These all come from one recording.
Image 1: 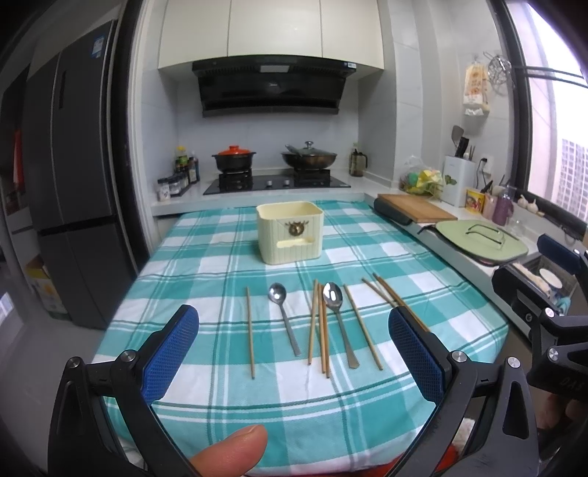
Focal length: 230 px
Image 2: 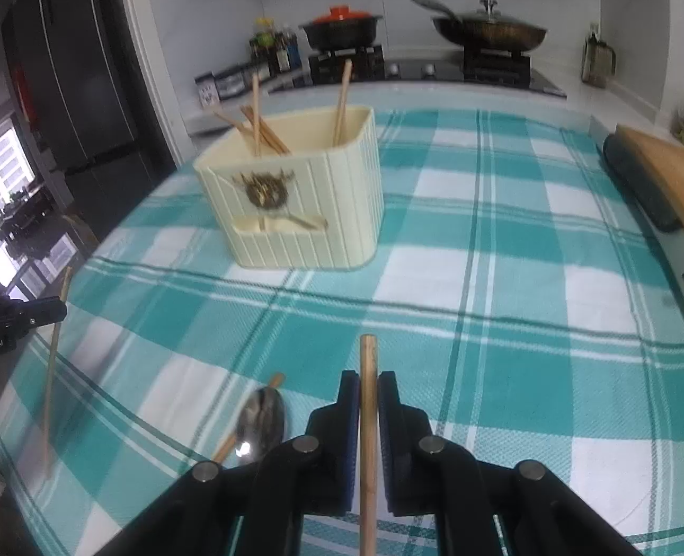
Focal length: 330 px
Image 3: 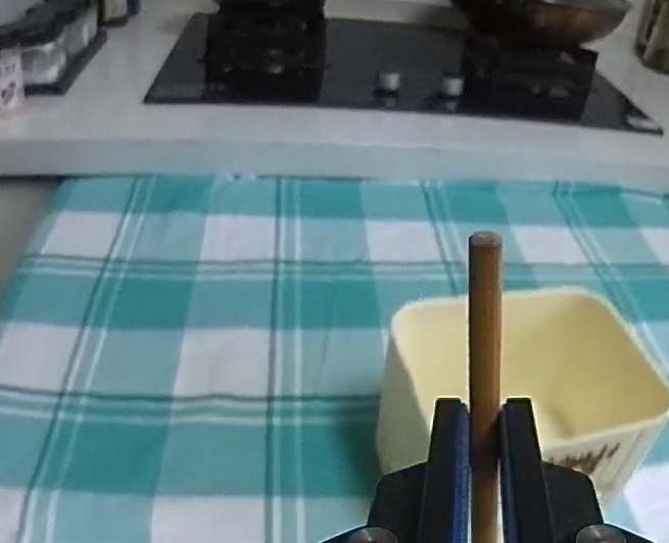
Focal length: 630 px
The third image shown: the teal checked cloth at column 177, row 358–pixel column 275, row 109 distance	15.2 inches.
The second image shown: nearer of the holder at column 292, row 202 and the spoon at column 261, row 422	The spoon.
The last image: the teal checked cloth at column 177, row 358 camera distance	20.3 inches.
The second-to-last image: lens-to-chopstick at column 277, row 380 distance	9.5 inches.
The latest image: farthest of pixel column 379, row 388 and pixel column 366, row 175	Pixel column 366, row 175.
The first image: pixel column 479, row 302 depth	15.2 inches.
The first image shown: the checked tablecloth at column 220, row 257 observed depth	23.8 inches.
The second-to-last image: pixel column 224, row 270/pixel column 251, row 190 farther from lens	Pixel column 224, row 270.
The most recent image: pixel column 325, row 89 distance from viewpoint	33.0 inches.
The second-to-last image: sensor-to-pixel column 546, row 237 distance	11.8 inches.
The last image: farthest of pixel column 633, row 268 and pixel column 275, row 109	Pixel column 275, row 109.
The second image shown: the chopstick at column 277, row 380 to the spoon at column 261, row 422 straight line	1.8 inches.
